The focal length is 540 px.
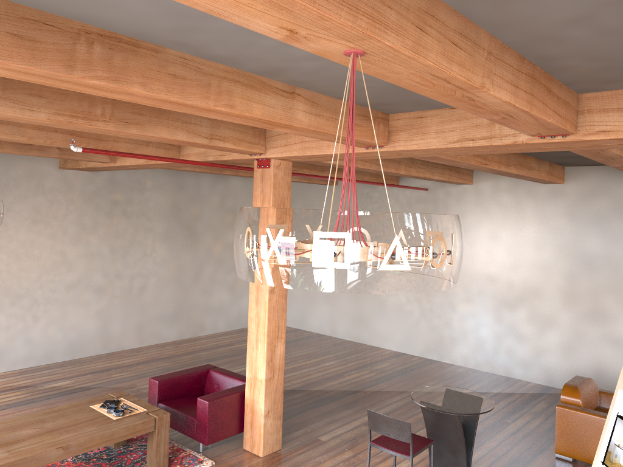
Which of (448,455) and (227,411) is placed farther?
(227,411)

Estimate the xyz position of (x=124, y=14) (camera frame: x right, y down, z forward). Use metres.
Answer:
(-0.83, -0.86, 2.40)

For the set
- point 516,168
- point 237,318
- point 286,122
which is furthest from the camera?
point 237,318

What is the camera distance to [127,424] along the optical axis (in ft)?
16.1

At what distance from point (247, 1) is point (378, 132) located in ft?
9.78

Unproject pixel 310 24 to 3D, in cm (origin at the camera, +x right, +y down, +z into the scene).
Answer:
(0, -57, 166)

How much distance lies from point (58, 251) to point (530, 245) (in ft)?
24.6

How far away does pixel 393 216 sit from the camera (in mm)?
1560

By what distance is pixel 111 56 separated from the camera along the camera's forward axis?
2.63m

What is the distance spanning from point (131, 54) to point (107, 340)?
765cm

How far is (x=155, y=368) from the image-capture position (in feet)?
27.7

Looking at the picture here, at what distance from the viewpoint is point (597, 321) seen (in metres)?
7.91

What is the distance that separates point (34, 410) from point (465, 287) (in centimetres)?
668

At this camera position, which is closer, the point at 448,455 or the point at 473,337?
the point at 448,455

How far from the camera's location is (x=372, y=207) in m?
10.6

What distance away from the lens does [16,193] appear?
807 centimetres

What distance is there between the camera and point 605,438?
3.64 metres

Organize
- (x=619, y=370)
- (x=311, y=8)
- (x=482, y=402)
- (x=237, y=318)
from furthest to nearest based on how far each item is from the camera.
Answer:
(x=237, y=318), (x=619, y=370), (x=482, y=402), (x=311, y=8)

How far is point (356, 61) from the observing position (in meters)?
2.05

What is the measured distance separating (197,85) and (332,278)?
6.13ft

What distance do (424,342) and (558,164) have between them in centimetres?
389

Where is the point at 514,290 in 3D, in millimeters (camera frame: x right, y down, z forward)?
(3278, 1322, 8708)
